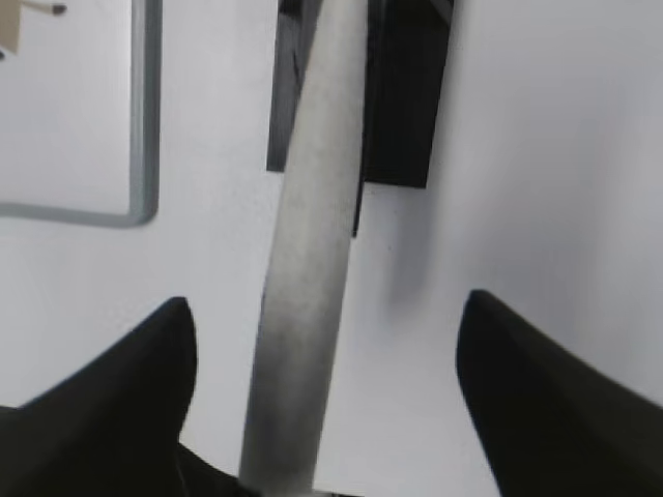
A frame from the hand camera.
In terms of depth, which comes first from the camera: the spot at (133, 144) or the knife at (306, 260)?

The knife at (306, 260).

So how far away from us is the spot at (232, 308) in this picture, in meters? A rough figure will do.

0.27 meters.

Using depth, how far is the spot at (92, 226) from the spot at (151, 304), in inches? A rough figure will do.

2 inches.

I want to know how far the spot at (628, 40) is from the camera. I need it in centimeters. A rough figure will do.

22 centimeters.

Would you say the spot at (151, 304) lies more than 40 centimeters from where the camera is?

Nope.

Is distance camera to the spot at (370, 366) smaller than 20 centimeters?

Nope.

